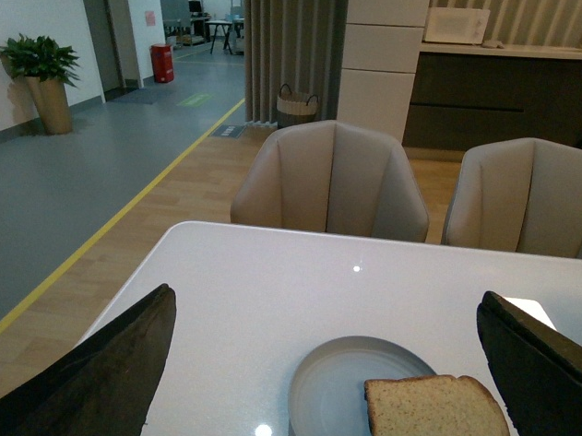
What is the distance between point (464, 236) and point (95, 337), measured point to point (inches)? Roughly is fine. About 34 inches.
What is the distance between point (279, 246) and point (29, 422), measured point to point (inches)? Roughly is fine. About 28 inches.
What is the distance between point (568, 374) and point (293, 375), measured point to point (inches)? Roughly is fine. About 16 inches.
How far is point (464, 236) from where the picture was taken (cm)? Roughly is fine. About 83 centimetres.
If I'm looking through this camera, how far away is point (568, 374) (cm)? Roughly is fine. About 7 centimetres.
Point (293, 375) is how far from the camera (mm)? About 451 millimetres.
